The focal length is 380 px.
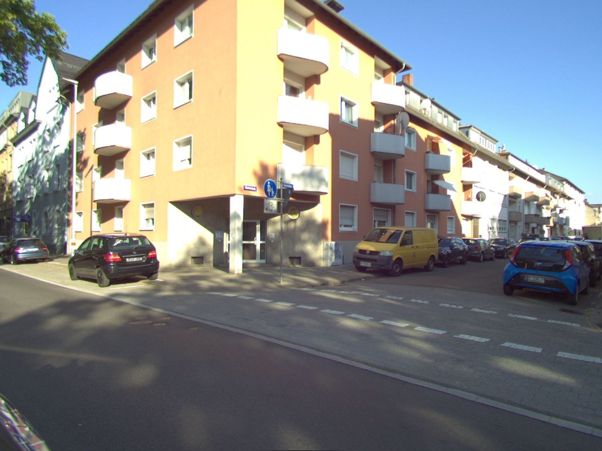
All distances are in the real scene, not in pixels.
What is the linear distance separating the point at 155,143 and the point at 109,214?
6.50m

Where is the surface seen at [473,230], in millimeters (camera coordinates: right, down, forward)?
(15230, 442, 32985)

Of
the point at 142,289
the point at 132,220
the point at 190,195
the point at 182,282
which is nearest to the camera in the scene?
the point at 142,289

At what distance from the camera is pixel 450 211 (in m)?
26.6

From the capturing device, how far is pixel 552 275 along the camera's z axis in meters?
9.02

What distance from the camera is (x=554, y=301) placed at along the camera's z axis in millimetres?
9353

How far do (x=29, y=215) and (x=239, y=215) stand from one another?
32.1 meters

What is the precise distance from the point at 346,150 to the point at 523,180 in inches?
1503

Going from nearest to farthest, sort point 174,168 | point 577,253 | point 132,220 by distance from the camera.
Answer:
point 577,253
point 174,168
point 132,220

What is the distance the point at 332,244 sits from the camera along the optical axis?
695 inches

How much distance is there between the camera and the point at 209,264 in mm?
17364

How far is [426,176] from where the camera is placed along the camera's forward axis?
26294 millimetres

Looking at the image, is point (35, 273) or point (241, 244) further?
point (35, 273)

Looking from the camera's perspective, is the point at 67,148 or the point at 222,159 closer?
the point at 222,159

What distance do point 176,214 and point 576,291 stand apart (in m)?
15.1

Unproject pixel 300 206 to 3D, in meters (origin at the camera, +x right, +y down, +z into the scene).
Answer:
(0.01, -0.88, 17.58)

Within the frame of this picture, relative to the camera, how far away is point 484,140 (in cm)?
3870

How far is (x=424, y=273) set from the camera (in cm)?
1675

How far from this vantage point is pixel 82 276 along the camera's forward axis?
1288cm

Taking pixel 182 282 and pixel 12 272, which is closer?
pixel 182 282

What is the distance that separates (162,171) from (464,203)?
2405 centimetres

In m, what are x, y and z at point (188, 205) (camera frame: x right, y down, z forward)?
(-5.20, -0.91, 17.40)

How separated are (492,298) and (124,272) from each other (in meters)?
10.6
